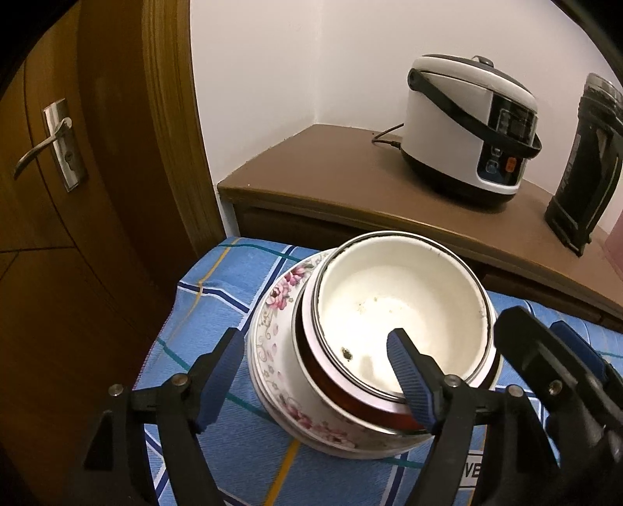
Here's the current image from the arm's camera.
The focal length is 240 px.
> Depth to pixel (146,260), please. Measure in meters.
Roughly 0.397m.
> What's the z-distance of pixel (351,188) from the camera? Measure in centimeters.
Around 29.1cm.
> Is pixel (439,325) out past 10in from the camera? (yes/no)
no
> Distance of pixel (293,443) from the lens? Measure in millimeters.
Close to 140mm.
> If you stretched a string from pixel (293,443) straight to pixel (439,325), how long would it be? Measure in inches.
It's about 5.3in.
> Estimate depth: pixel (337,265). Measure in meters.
That's 0.137m.
